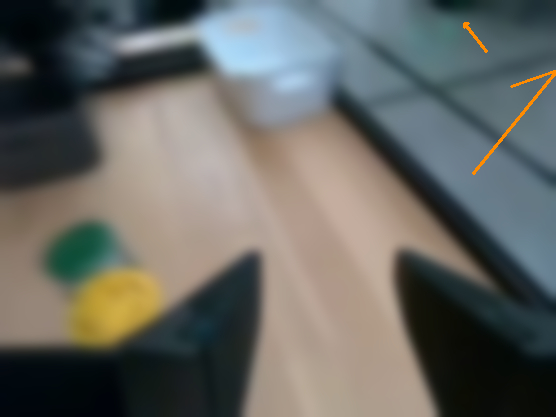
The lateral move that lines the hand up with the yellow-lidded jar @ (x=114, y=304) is 10.4 centimetres to the left.
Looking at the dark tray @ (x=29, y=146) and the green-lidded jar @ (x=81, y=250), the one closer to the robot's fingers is the green-lidded jar.
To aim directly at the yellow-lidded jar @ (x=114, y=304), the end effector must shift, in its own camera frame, down.
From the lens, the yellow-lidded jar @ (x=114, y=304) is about 20.2 centimetres away.
